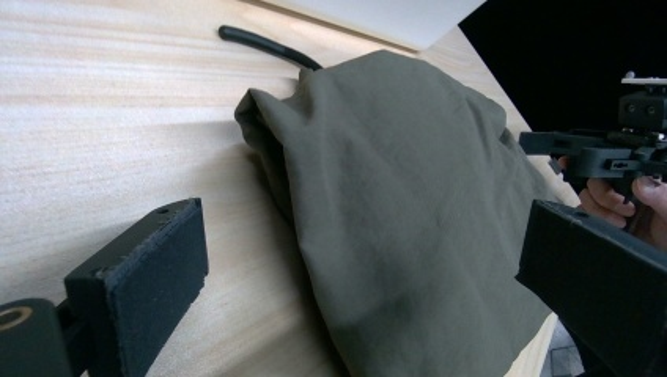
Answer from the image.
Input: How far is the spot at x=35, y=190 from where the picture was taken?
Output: It's about 3.4 in away.
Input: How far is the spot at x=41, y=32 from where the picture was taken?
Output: It's about 4.3 in away.
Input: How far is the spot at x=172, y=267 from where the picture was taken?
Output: It's about 2.7 in away.
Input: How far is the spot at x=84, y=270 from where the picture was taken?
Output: It's about 2.0 in away.
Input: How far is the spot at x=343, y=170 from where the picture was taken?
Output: It's about 4.7 in away.
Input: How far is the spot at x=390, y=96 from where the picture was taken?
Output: It's about 5.9 in away.
